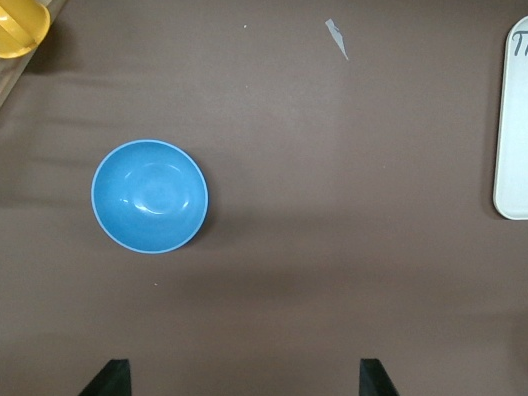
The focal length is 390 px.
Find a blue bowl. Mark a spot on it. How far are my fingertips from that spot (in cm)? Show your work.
Where the fingertips would meet: pixel (246, 366), depth ~ 16.4 cm
Blue bowl: pixel (149, 193), depth ~ 49.3 cm
Forward = object depth - fingertip depth = 49.3 - 16.4 = 32.9 cm
Right of the fingertips ~ -14.5 cm
Down from the fingertips ~ -9.7 cm
Total distance = sqrt(forward**2 + right**2 + down**2) = sqrt(32.9**2 + (-14.5)**2 + (-9.7)**2) = 37.2 cm
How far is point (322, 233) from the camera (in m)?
0.525
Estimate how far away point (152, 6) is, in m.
0.466
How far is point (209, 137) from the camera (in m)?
0.495
